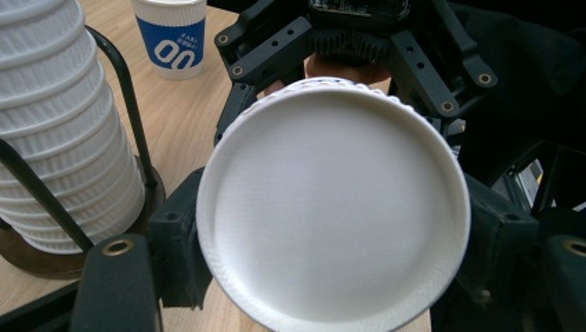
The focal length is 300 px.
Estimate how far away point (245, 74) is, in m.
0.140
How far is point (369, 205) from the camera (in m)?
0.070
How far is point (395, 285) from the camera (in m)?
0.071
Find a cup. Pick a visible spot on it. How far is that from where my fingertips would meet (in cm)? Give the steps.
Where the fingertips would meet: pixel (319, 186), depth ≈ 11.4 cm
Cup: pixel (169, 18), depth ≈ 30.4 cm
Ahead = object depth - fingertip depth = 30.4 - 11.4 = 19.0 cm
Right of the fingertips ≈ -13.6 cm
Down from the fingertips ≈ -15.8 cm
Total distance = sqrt(ahead^2 + right^2 + down^2) = sqrt(19.0^2 + (-13.6)^2 + (-15.8)^2) = 28.2 cm
